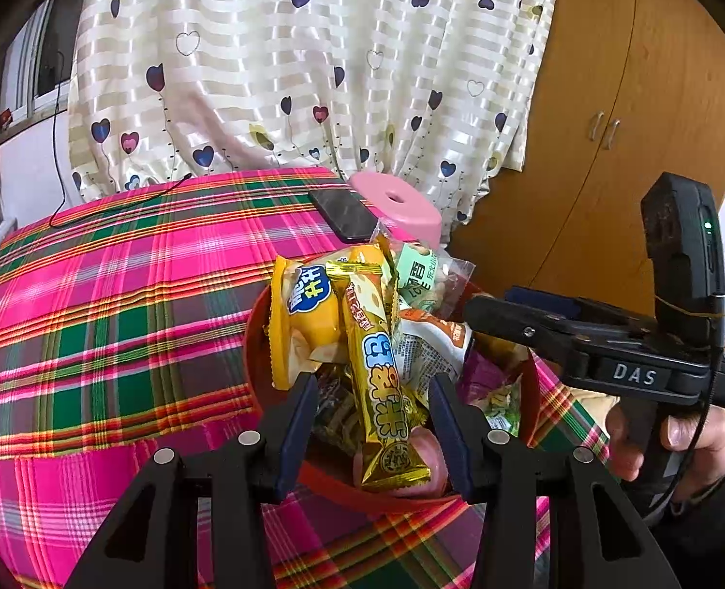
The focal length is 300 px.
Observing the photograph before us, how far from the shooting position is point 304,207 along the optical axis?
44.3cm

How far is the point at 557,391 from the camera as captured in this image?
0.25 meters

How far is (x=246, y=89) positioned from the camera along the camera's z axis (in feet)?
1.54

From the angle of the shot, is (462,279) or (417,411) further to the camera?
(462,279)

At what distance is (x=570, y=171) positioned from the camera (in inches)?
26.23

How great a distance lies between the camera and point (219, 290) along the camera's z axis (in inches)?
10.71

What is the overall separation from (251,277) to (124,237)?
21.8 centimetres

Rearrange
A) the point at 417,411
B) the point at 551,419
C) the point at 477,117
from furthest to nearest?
1. the point at 477,117
2. the point at 551,419
3. the point at 417,411

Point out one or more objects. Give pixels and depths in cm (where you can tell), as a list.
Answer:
- black phone [343,214]: 42.4 cm
- yellow packet [299,313]: 16.9 cm
- red bowl [257,348]: 18.8 cm
- long gold bar packet [372,366]: 14.4 cm
- black cable [112,209]
- plaid tablecloth [121,319]: 21.4 cm

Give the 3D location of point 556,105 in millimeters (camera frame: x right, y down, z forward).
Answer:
(580, -582, 621)

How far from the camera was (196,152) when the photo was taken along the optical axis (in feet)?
1.64

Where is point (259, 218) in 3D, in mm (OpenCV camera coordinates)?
(-145, -108, 392)

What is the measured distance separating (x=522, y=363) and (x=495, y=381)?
0.03 m

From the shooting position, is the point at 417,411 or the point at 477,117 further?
the point at 477,117

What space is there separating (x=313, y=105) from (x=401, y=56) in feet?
0.85

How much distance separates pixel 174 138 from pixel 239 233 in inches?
14.82

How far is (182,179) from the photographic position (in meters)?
0.48

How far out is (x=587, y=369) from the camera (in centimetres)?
8.7
